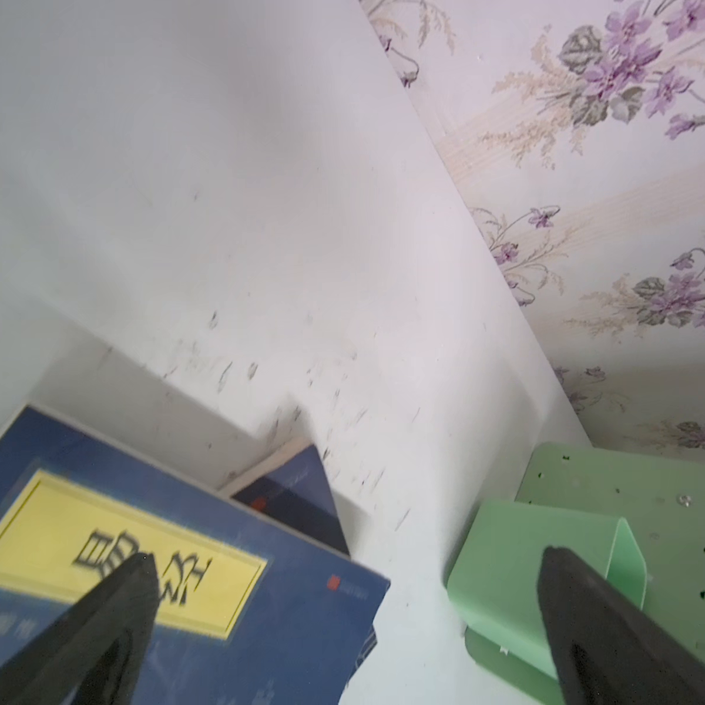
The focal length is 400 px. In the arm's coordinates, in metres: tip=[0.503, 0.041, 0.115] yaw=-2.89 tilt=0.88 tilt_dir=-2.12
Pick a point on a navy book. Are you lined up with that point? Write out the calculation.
Navy book: pixel (60, 505)
Spot straight below the gripper: (213, 507)
Offset right in the image ≈ -0.048 m
Offset up in the image ≈ 0.008 m
Image right, in the arm's axes = (cos(yaw), sin(yaw)) = (cos(-2.89), sin(-2.89)) = (-0.969, -0.249)
Image up, in the arm's axes = (-sin(yaw), cos(yaw)) = (0.249, -0.969)
Move = offset right × image right + offset up × image up = -0.048 × (-0.969, -0.249) + 0.008 × (0.249, -0.969) = (0.049, 0.004) m
Goal = tip + move = (0.503, 0.041) + (0.049, 0.004) = (0.552, 0.045) m
Length of the move = √(0.049² + 0.004²) = 0.049 m
Lined up (within 0.02 m)? 0.049 ≥ 0.02, so no
